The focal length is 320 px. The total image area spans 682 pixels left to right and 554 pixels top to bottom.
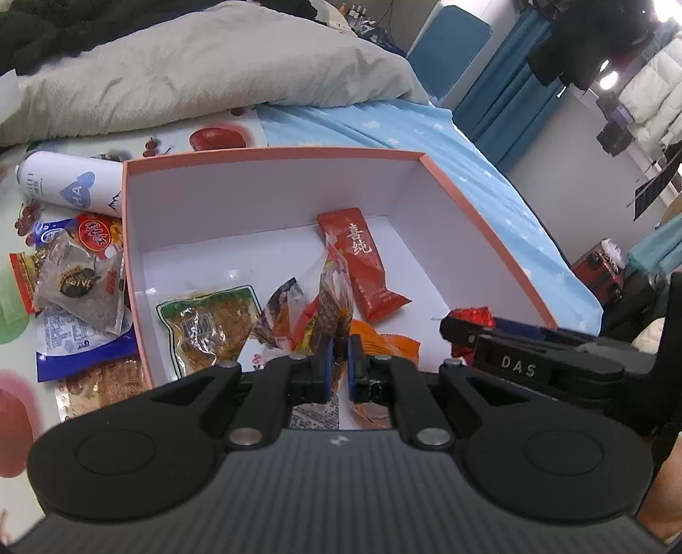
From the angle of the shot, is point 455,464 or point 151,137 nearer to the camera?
point 455,464

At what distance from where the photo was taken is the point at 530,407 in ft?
0.206

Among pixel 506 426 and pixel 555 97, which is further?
pixel 555 97

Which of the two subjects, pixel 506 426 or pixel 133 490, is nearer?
pixel 133 490

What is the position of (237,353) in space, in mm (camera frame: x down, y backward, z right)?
(75, -263, -91)

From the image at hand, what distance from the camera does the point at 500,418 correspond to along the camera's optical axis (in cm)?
6.1

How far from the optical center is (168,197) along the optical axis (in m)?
0.247

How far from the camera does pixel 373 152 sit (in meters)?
0.337

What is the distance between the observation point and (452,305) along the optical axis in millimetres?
390

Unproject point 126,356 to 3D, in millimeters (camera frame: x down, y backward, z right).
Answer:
(75, -218, -181)

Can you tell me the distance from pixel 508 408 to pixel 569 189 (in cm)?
235.3

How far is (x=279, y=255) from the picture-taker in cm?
34.9

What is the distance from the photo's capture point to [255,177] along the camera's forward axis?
283 mm

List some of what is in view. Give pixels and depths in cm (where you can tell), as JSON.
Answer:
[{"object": "white spray can", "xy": [68, 188]}, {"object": "pink-rimmed white box", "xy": [273, 154], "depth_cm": 27.3}, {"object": "long red bar packet", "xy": [362, 264], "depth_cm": 36.3}, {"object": "green-edged packet", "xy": [209, 324], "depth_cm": 26.4}]

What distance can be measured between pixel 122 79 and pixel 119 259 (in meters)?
0.331

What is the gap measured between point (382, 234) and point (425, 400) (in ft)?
1.205

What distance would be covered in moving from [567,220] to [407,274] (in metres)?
2.098

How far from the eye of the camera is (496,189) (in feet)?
2.282
